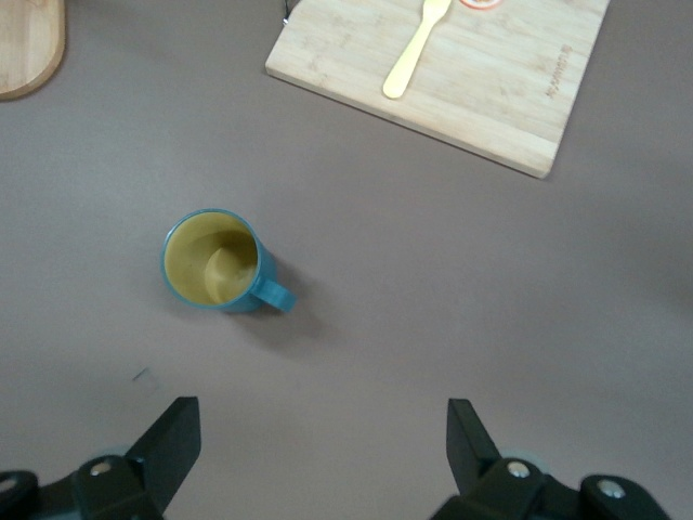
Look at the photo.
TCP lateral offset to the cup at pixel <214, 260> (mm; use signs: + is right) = -128
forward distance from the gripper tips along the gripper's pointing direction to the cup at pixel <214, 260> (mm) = 268
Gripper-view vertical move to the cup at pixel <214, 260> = up
